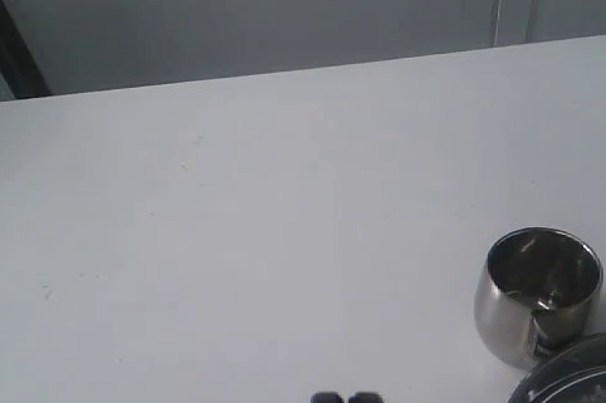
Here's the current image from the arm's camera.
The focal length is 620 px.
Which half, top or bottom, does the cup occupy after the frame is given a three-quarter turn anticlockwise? bottom
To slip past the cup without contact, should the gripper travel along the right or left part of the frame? left
